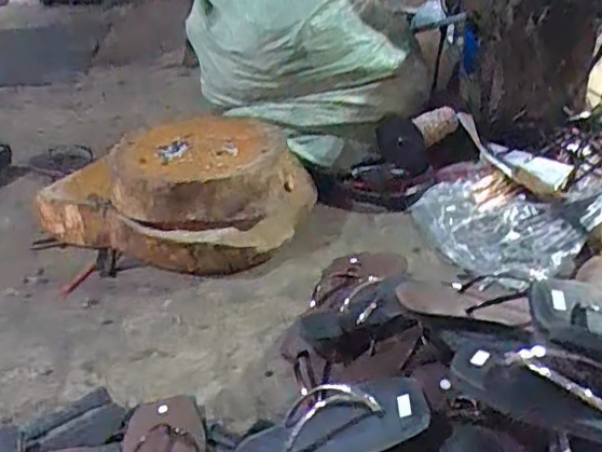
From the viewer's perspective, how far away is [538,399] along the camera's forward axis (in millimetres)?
628

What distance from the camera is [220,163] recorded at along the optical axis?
1.191 meters

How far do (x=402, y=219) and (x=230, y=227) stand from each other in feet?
1.180

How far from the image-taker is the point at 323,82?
1.432 metres

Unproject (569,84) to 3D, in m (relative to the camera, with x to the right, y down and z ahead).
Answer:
(0.635, -0.335, 1.543)

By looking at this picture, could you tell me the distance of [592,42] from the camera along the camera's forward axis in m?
1.506

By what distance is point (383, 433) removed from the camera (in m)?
0.664

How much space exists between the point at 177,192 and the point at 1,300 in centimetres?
33.3

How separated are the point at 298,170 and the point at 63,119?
874 mm

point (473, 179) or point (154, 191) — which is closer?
point (154, 191)

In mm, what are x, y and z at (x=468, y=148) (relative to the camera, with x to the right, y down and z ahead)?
(372, -172, 1436)

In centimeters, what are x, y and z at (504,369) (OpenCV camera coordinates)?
(20.6, 14.5, 65.4)

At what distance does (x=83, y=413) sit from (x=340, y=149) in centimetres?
85.6

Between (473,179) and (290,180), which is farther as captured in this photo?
(473,179)

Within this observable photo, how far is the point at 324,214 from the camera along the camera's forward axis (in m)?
1.334

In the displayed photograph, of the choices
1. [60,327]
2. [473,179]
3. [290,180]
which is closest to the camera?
[60,327]

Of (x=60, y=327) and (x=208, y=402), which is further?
(x=60, y=327)

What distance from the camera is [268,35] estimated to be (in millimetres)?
1388

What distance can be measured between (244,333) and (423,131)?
711 mm

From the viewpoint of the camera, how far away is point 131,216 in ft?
3.617

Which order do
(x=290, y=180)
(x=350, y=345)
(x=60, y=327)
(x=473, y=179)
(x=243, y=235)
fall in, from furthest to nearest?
1. (x=473, y=179)
2. (x=290, y=180)
3. (x=243, y=235)
4. (x=60, y=327)
5. (x=350, y=345)

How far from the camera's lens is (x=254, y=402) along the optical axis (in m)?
0.861

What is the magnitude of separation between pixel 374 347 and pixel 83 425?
391mm
